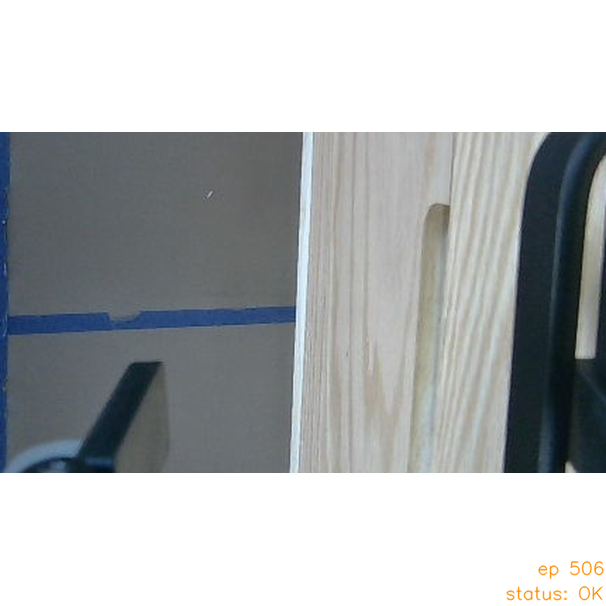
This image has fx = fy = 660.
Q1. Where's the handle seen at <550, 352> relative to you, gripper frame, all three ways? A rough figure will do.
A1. right: 4 cm / up: 2 cm / back: 2 cm

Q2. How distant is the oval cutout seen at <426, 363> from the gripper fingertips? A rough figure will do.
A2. ~9 cm

